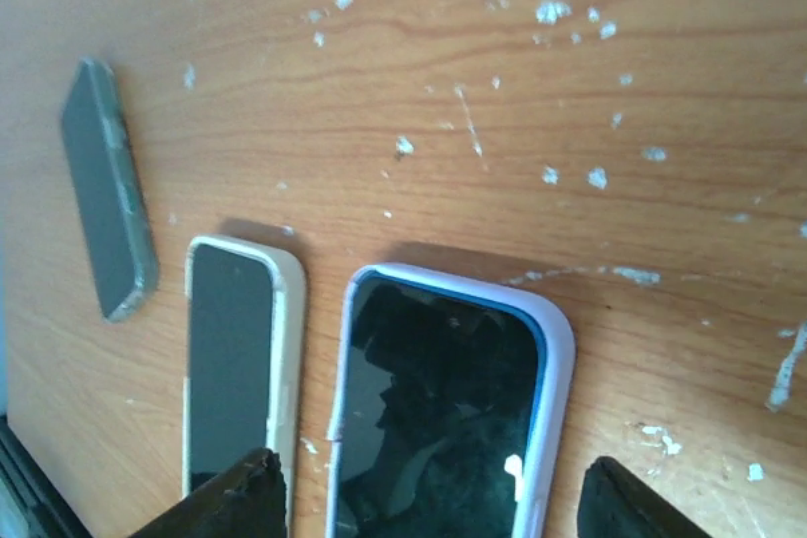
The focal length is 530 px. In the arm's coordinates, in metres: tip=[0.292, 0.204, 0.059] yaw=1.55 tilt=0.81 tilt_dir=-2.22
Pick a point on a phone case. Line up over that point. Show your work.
Phone case: pixel (557, 336)
Going straight down, the gripper lands at: (539, 426)
Offset right in the picture ≈ 0.003 m
Offset up in the picture ≈ 0.021 m
Picture right, in the arm's axes = (cos(yaw), sin(yaw)) = (cos(1.55), sin(1.55)) = (0.021, 1.000)
Picture up, in the arm's axes = (-sin(yaw), cos(yaw)) = (-1.000, 0.021)
Move = offset right × picture right + offset up × picture up = 0.003 × (0.021, 1.000) + 0.021 × (-1.000, 0.021) = (-0.021, 0.003) m
Goal = tip + move = (0.292, 0.204) + (-0.021, 0.003) = (0.271, 0.207) m
Length of the move = √((-0.021)² + 0.003²) = 0.021 m
Lined up to begin with (within 0.02 m)? 0.021 ≥ 0.02, so no
